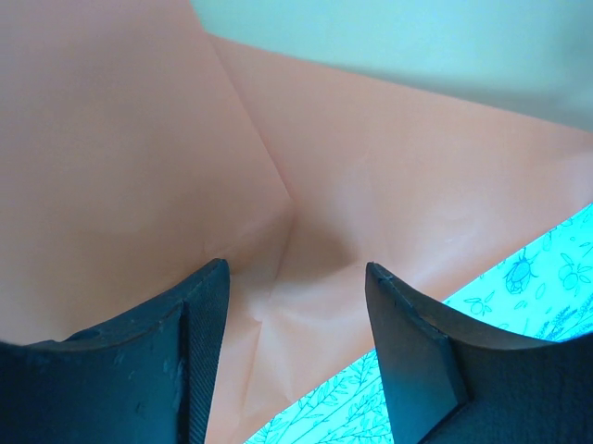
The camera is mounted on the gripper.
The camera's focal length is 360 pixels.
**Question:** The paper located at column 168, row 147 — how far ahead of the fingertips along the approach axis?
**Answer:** Around 3.3 cm forward.

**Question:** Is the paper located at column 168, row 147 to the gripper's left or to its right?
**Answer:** Confirmed: left.

